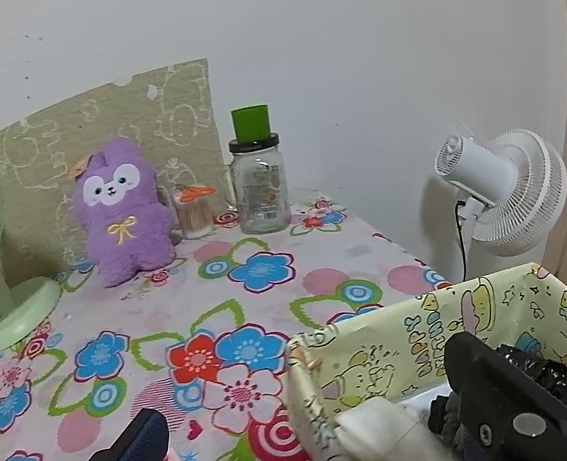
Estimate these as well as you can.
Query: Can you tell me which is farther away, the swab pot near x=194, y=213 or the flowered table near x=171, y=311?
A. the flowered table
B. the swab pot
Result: B
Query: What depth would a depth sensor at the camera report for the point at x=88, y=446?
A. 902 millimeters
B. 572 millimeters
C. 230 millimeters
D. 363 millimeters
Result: C
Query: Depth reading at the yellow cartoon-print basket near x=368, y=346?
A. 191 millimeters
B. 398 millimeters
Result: A
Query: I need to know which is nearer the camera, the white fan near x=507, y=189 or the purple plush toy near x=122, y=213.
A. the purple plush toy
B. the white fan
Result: A
